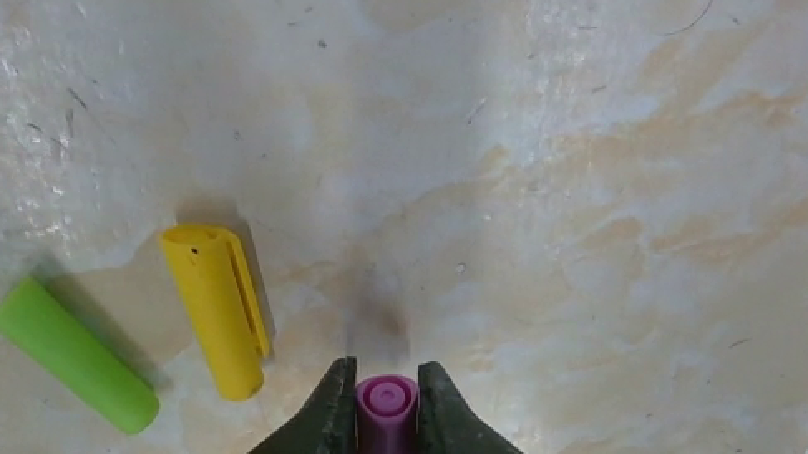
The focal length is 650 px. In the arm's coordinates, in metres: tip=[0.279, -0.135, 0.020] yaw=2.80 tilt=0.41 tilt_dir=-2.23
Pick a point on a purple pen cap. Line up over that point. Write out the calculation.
Purple pen cap: pixel (387, 398)
Going straight down, the gripper lands at: (390, 379)
Gap right in the picture ≈ -0.003 m
Gap up in the picture ≈ 0.009 m (as if seen from straight overhead; perspective puts the point's pixel below the landing spot)
Picture right, in the arm's axes = (cos(yaw), sin(yaw)) = (cos(2.80), sin(2.80)) = (-0.942, 0.335)
Picture up, in the arm's axes = (-sin(yaw), cos(yaw)) = (-0.335, -0.942)
Move = gap right * picture right + gap up * picture up = -0.003 * (-0.942, 0.335) + 0.009 * (-0.335, -0.942) = (0.000, -0.009) m
Goal = tip + move = (0.279, -0.135) + (0.000, -0.009) = (0.279, -0.144) m
Distance to move = sqrt(0.000^2 + (-0.009)^2) = 0.009 m
Lined up before moving (within 0.02 m)? 0.009 < 0.02, so yes
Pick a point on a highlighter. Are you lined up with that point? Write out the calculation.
Highlighter: pixel (30, 318)
Going straight down, the gripper lands at: (390, 379)
Gap right in the picture ≈ -0.073 m
Gap up in the picture ≈ 0.023 m
Picture right, in the arm's axes = (cos(yaw), sin(yaw)) = (cos(2.80), sin(2.80)) = (-0.942, 0.335)
Picture up, in the arm's axes = (-sin(yaw), cos(yaw)) = (-0.335, -0.942)
Move = gap right * picture right + gap up * picture up = -0.073 * (-0.942, 0.335) + 0.023 * (-0.335, -0.942) = (0.061, -0.046) m
Goal = tip + move = (0.279, -0.135) + (0.061, -0.046) = (0.340, -0.181) m
Distance to move = sqrt(0.061^2 + (-0.046)^2) = 0.076 m
Lined up (within 0.02 m)? 0.076 >= 0.02, so no
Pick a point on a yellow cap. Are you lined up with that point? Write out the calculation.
Yellow cap: pixel (206, 260)
Going straight down, the gripper lands at: (390, 379)
Gap right in the picture ≈ -0.036 m
Gap up in the picture ≈ 0.034 m
Picture right, in the arm's axes = (cos(yaw), sin(yaw)) = (cos(2.80), sin(2.80)) = (-0.942, 0.335)
Picture up, in the arm's axes = (-sin(yaw), cos(yaw)) = (-0.335, -0.942)
Move = gap right * picture right + gap up * picture up = -0.036 * (-0.942, 0.335) + 0.034 * (-0.335, -0.942) = (0.023, -0.044) m
Goal = tip + move = (0.279, -0.135) + (0.023, -0.044) = (0.302, -0.179) m
Distance to move = sqrt(0.023^2 + (-0.044)^2) = 0.050 m
Lined up (within 0.02 m)? 0.050 >= 0.02, so no
